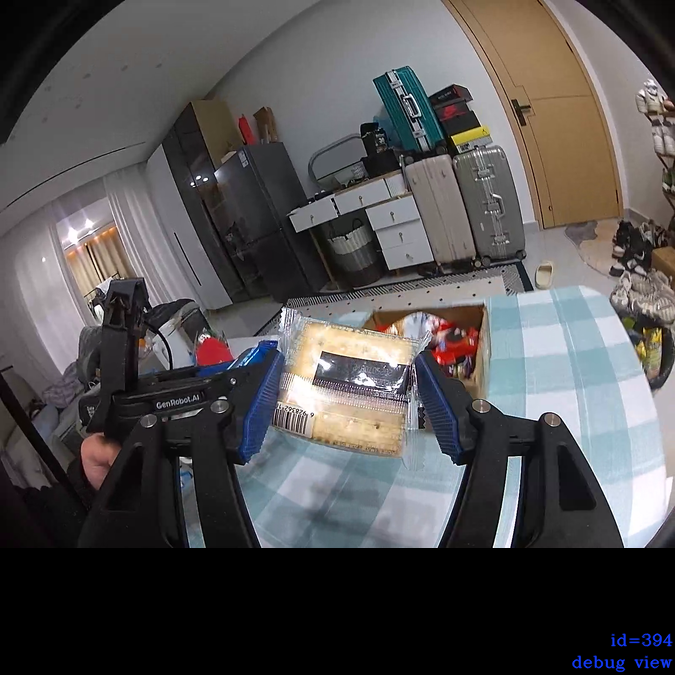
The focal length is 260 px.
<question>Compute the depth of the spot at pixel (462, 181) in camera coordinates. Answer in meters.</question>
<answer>Somewhere near 1.38 metres.</answer>
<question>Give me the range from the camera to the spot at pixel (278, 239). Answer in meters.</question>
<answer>It's roughly 2.14 metres from the lens.</answer>
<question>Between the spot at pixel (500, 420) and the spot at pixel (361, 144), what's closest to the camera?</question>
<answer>The spot at pixel (500, 420) is closest.</answer>
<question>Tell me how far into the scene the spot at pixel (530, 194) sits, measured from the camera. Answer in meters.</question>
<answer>1.61 metres.</answer>
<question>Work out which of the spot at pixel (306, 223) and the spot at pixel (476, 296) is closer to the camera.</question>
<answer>The spot at pixel (476, 296) is closest.</answer>
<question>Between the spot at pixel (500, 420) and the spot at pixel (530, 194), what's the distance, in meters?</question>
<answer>Somewhere around 2.26 metres.</answer>
